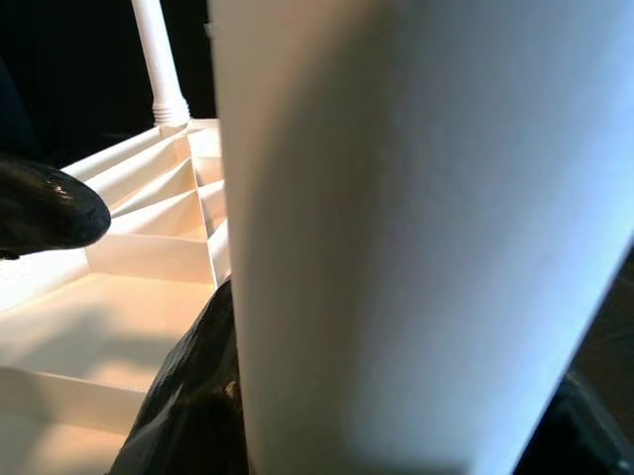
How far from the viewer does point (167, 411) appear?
0.06 meters

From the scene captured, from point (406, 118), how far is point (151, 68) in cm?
53.5

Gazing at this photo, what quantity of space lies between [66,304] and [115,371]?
0.08 meters

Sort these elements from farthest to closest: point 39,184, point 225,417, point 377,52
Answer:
1. point 39,184
2. point 225,417
3. point 377,52

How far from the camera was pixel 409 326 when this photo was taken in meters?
0.05

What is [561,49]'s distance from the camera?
0.125 ft

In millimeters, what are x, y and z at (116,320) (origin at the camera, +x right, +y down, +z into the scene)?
(-110, 49, 220)

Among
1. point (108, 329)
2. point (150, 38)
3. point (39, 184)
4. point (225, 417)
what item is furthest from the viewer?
point (150, 38)

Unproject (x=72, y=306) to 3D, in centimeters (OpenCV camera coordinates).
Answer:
(-14.2, 4.4, 23.3)

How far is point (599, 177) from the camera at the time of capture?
43 millimetres

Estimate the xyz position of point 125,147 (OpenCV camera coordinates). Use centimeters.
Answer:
(-21.3, -9.4, 44.7)

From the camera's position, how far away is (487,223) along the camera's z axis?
4.5 centimetres

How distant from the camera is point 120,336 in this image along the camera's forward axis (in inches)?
8.13

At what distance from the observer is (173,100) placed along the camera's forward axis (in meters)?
0.51

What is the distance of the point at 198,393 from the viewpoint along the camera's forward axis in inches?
2.37

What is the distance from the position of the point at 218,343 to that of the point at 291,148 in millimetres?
38

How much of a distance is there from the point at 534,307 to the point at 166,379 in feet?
0.18

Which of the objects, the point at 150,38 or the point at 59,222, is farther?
the point at 150,38

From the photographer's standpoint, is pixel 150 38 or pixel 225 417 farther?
pixel 150 38

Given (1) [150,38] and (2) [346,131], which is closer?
(2) [346,131]

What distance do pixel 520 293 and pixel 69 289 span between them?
27.0 cm

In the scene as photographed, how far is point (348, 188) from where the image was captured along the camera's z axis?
4.6 centimetres
